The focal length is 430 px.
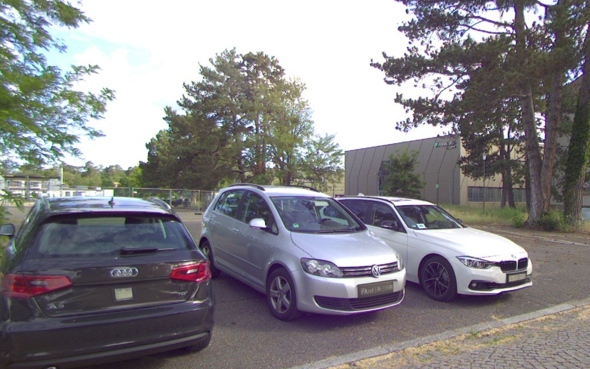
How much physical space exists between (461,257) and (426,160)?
5831cm

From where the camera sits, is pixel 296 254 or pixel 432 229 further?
pixel 432 229

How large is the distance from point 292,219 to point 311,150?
3917 centimetres

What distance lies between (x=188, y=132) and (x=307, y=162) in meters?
14.5

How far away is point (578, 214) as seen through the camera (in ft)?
60.6

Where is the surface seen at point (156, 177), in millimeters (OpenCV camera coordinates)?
(-25142, -1118, 80172)

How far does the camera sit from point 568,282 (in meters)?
7.27

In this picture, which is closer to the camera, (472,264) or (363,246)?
(363,246)

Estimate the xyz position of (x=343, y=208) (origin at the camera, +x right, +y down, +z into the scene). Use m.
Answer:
(0.76, 0.35, 6.60)

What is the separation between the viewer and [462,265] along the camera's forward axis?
584 cm

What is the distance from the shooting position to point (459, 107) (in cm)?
1615

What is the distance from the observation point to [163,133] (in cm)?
7621

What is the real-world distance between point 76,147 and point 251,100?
33.5 meters

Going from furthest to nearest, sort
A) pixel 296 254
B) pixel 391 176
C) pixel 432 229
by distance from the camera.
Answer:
1. pixel 391 176
2. pixel 432 229
3. pixel 296 254

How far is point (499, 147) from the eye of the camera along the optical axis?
44471mm

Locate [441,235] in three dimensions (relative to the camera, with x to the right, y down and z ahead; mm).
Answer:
(2237, 744, 6328)

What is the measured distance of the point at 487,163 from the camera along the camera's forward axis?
133 feet

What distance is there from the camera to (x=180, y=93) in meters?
49.8

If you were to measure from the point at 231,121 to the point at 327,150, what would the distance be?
10847mm

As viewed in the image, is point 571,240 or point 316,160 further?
point 316,160

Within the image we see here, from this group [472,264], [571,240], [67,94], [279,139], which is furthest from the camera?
[279,139]

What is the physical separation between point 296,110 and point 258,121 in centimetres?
924

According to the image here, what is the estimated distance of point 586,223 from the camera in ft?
55.4
